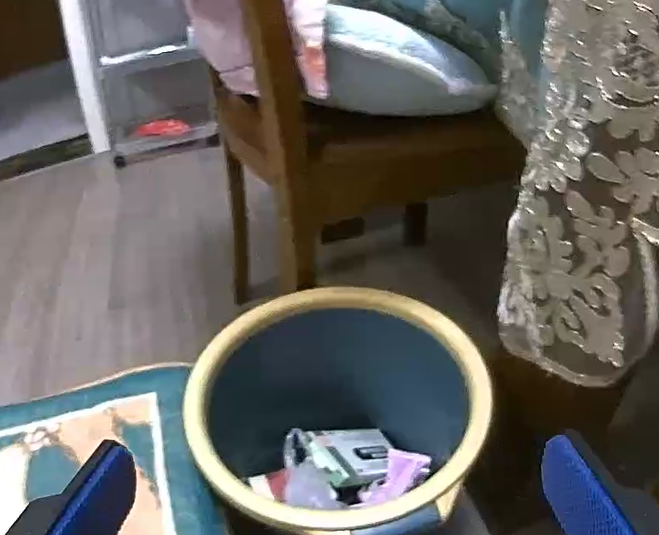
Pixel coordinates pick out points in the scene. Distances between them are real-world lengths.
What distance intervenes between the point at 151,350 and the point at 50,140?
4.645ft

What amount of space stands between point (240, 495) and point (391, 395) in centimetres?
26.6

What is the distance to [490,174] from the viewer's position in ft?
1.709

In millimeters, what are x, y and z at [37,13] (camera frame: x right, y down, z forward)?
(-1907, -1692, 2640)

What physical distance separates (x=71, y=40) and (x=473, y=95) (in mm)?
1436

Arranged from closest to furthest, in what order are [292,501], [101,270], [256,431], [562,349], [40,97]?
[562,349] → [292,501] → [256,431] → [101,270] → [40,97]

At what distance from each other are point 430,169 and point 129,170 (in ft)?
3.946

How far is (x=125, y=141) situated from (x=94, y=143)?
201 millimetres

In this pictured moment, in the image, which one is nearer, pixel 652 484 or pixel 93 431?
pixel 93 431

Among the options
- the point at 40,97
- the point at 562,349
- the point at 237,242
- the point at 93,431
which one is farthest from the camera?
the point at 40,97

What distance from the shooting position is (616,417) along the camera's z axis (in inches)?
26.08

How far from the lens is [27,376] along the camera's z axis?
79.8 cm

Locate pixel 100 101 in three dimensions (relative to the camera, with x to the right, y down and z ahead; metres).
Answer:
(-0.758, -0.560, 1.510)

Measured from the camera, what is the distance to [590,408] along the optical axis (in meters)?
0.378

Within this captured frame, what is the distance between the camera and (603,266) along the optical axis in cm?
29.0

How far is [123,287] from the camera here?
99.4 cm

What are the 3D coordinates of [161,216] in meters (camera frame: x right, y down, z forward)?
(-0.414, -0.130, 1.211)

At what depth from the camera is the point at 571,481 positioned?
91mm

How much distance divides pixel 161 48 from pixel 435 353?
4.361ft

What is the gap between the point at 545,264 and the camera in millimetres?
331

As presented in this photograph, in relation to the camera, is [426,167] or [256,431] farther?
[256,431]

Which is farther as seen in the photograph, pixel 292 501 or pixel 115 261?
pixel 115 261

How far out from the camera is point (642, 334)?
28.0 centimetres
